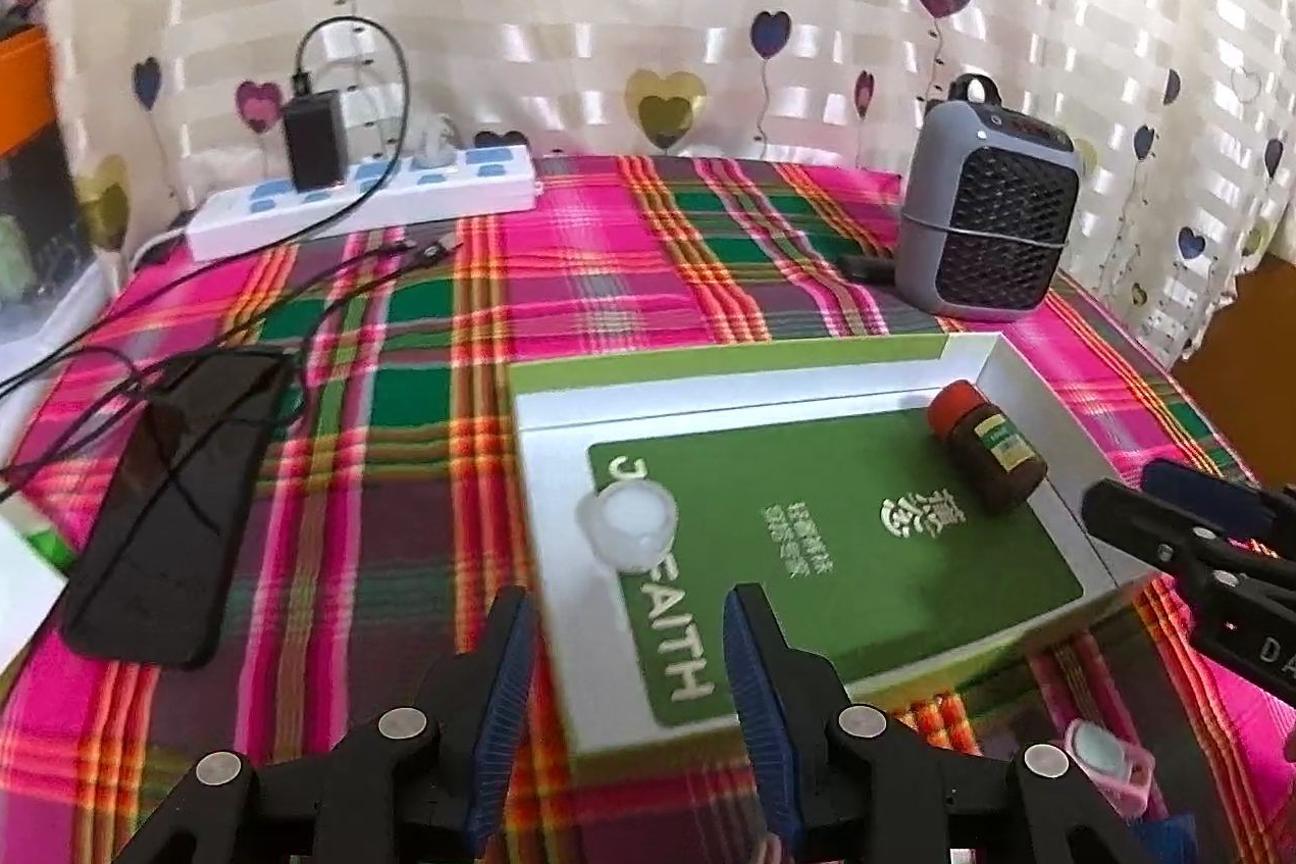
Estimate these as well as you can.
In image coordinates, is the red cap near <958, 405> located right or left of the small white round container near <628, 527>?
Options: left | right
right
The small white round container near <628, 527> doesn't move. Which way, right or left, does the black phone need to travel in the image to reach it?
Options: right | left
right
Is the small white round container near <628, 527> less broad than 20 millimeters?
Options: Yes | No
No
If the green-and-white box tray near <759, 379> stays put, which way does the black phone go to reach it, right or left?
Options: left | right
right
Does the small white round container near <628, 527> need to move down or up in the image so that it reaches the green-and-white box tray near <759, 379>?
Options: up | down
up
